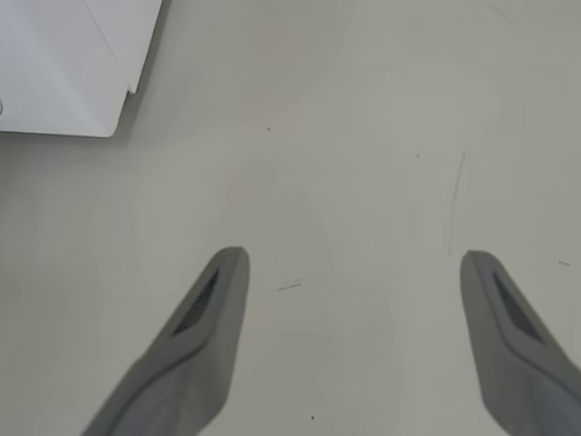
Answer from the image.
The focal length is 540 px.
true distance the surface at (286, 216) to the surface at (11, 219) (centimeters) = 17.6
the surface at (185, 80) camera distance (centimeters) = 37.8
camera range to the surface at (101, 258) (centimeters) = 33.9
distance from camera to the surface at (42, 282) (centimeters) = 33.8
